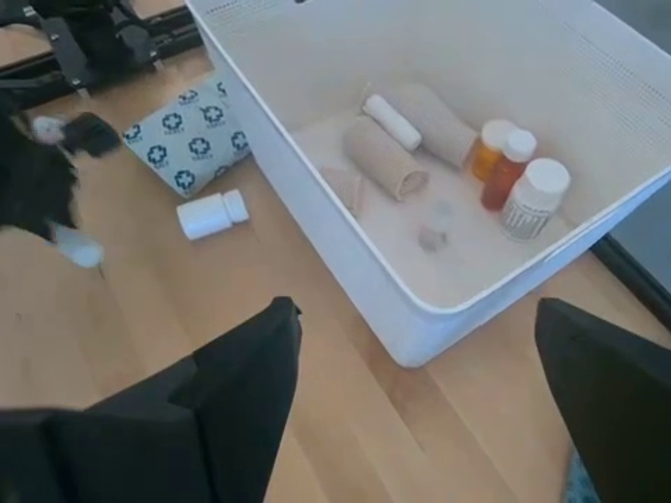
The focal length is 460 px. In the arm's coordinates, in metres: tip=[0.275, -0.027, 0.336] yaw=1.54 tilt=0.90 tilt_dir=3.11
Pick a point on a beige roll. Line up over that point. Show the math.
Beige roll: at (386, 162)
Where the gripper would land: (382, 469)
Gap right in the picture ≈ 0.006 m
Gap up in the picture ≈ 0.320 m
Picture right, in the arm's axes = (cos(yaw), sin(yaw)) = (cos(1.54), sin(1.54)) = (0.031, 1.000)
Picture up, in the arm's axes = (-sin(yaw), cos(yaw)) = (-1.000, 0.031)
Move = gap right × picture right + gap up × picture up = 0.006 × (0.031, 1.000) + 0.320 × (-1.000, 0.031) = (-0.320, 0.016) m
Target = tip + move = (0.275, -0.027) + (-0.320, 0.016) = (-0.045, -0.011) m
Distance to move = √((-0.320)² + 0.016²) = 0.320 m
Already lined up (within 0.02 m)? 0.320 ≥ 0.02, so no
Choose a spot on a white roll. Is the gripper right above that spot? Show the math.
White roll: at (215, 211)
Where the gripper would land: (382, 469)
Gap right in the picture ≈ -0.181 m
Gap up in the picture ≈ 0.251 m
Picture right, in the arm's axes = (cos(yaw), sin(yaw)) = (cos(1.54), sin(1.54)) = (0.031, 1.000)
Picture up, in the arm's axes = (-sin(yaw), cos(yaw)) = (-1.000, 0.031)
Move = gap right × picture right + gap up × picture up = -0.181 × (0.031, 1.000) + 0.251 × (-1.000, 0.031) = (-0.257, -0.173) m
Target = tip + move = (0.275, -0.027) + (-0.257, -0.173) = (0.018, -0.200) m
Distance to move = √((-0.257)² + (-0.173)²) = 0.310 m
Lined up (within 0.02 m)? 0.310 ≥ 0.02, so no
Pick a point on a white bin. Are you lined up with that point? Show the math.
White bin: at (541, 63)
Where the gripper would land: (382, 469)
Gap right in the picture ≈ 0.163 m
Gap up in the picture ≈ 0.366 m
Picture right, in the arm's axes = (cos(yaw), sin(yaw)) = (cos(1.54), sin(1.54)) = (0.031, 1.000)
Picture up, in the arm's axes = (-sin(yaw), cos(yaw)) = (-1.000, 0.031)
Move = gap right × picture right + gap up × picture up = 0.163 × (0.031, 1.000) + 0.366 × (-1.000, 0.031) = (-0.361, 0.174) m
Target = tip + move = (0.275, -0.027) + (-0.361, 0.174) = (-0.086, 0.147) m
Distance to move = √((-0.361)² + 0.174²) = 0.401 m
Lined up (within 0.02 m)? 0.401 ≥ 0.02, so no
